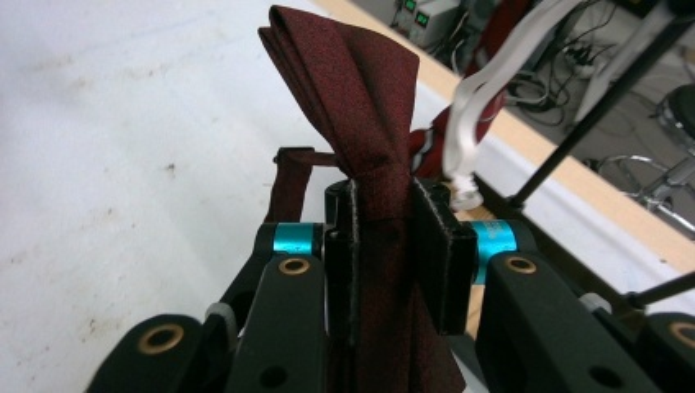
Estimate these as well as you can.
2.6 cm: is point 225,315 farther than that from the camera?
yes

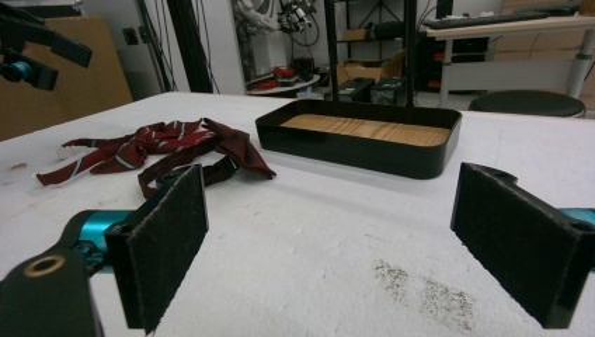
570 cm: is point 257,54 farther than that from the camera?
no

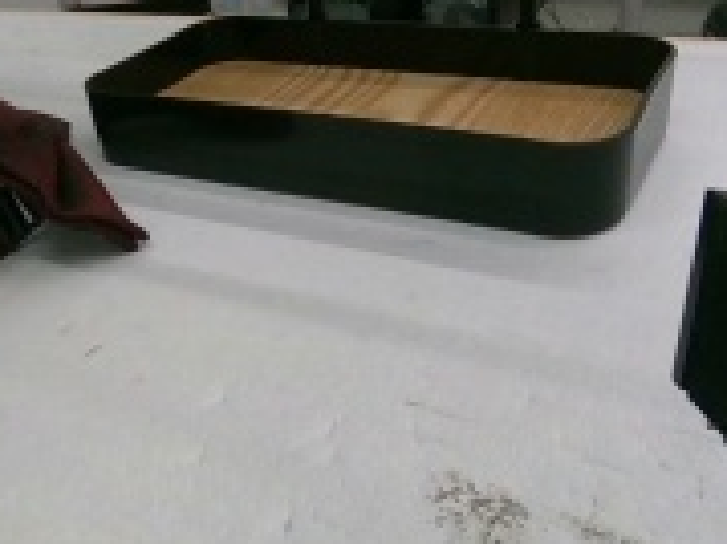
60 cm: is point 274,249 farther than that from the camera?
no

